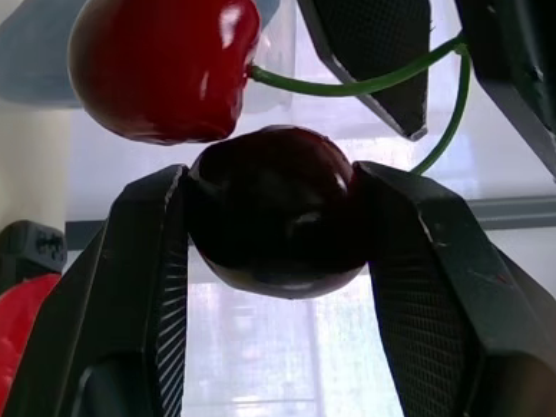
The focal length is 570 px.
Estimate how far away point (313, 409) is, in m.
0.694
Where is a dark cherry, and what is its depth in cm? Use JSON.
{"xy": [274, 212], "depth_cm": 8.9}
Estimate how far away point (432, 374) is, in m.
0.066
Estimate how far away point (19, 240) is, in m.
0.454
